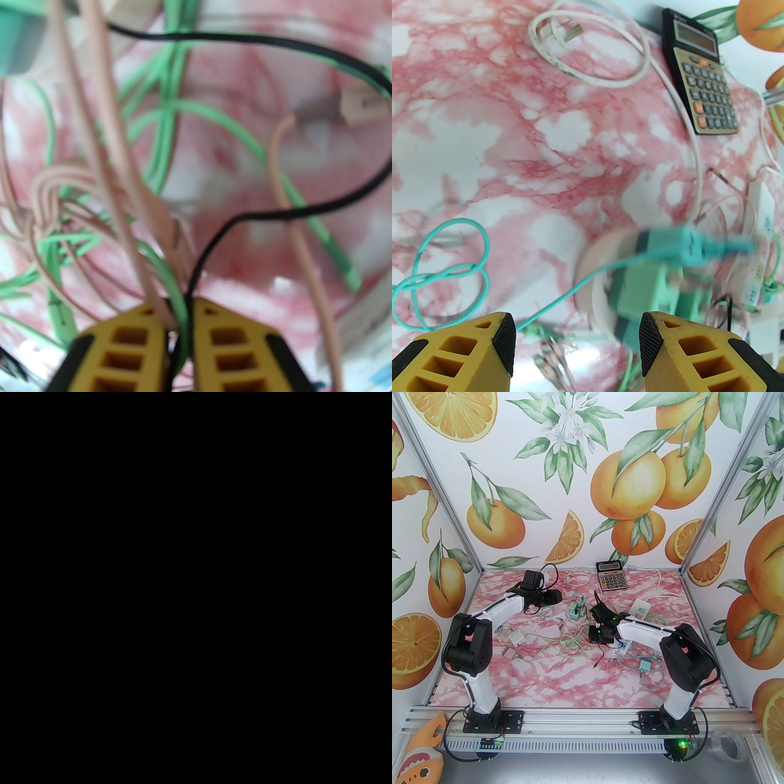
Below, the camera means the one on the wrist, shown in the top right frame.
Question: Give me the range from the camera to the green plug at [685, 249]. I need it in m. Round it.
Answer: Its depth is about 0.15m.

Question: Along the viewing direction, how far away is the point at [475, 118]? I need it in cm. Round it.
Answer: 18cm or so.

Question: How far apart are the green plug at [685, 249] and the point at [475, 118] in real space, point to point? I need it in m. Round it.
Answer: 0.17m

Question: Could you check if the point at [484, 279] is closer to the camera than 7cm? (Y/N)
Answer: N

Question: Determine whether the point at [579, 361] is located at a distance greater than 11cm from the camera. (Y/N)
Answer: Y

